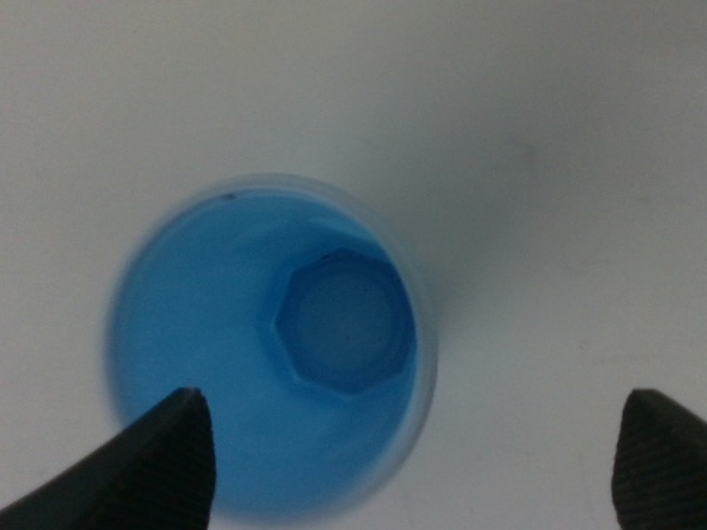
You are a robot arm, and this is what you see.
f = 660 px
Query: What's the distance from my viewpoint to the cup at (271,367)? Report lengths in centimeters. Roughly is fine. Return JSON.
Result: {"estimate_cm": 21}
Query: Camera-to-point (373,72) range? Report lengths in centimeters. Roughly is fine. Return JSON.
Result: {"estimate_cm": 21}
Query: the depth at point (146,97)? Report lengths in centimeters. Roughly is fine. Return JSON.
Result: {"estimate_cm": 22}
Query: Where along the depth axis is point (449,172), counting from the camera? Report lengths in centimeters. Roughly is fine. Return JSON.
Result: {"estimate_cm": 20}
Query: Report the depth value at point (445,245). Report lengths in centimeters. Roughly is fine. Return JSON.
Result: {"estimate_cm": 20}
